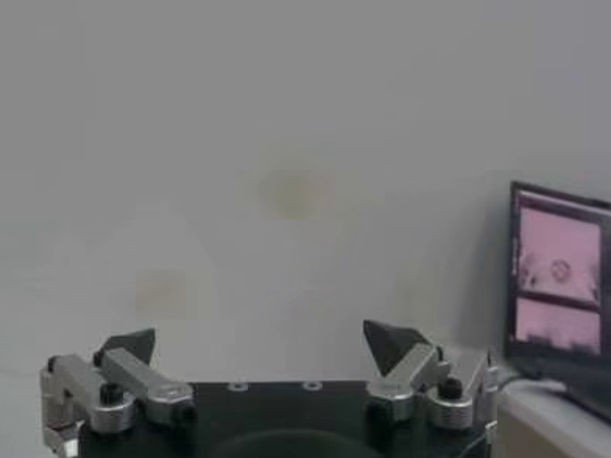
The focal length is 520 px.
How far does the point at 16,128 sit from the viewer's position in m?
0.63

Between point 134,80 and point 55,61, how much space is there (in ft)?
0.35

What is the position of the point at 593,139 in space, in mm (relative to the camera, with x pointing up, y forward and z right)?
(139, 848, 440)

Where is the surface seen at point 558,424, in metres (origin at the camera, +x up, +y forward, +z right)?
(-0.188, 0.532, 0.242)

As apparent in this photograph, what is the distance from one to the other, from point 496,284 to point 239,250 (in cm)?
40.3

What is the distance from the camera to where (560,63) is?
0.82 meters

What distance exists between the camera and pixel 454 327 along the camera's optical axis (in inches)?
32.28

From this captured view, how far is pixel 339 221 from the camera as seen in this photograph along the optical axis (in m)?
0.76

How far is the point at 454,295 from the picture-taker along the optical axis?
2.673ft

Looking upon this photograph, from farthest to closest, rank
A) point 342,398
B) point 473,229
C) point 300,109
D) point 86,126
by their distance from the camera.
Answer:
1. point 473,229
2. point 300,109
3. point 86,126
4. point 342,398

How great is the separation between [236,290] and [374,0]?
0.46 meters

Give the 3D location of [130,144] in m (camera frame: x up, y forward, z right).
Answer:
(0.115, 0.668, -0.237)

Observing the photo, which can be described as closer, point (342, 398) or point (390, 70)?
point (342, 398)

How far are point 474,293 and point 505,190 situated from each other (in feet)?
0.53

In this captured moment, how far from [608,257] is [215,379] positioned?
0.60 meters

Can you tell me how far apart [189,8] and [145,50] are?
8.2 cm

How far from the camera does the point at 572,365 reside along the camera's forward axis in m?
0.74

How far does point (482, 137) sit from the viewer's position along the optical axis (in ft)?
2.62

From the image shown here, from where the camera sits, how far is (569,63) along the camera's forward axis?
2.702 feet

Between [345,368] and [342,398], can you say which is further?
[345,368]

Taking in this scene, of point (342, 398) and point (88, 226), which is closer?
point (342, 398)

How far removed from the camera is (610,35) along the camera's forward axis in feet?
2.74

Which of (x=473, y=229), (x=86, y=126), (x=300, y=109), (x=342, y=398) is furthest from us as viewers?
(x=473, y=229)
